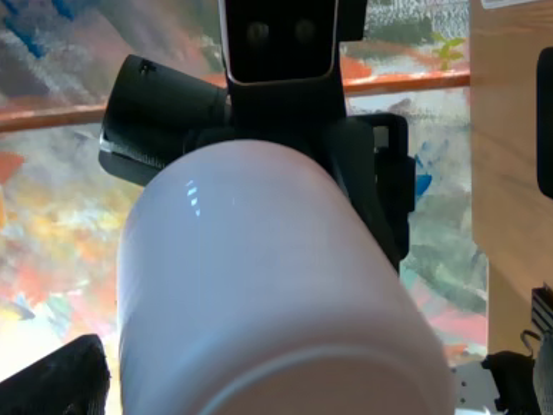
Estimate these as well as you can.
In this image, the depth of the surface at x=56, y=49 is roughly 1001 millimetres.
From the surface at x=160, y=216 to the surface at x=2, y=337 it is 1322 millimetres.
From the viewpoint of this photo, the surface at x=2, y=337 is 1221 millimetres away.
